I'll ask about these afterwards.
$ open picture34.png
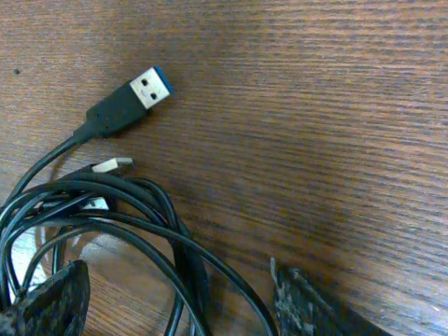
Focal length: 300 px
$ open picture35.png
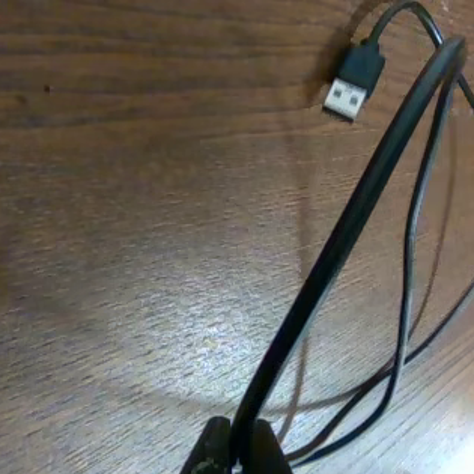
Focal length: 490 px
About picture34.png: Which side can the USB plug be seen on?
left

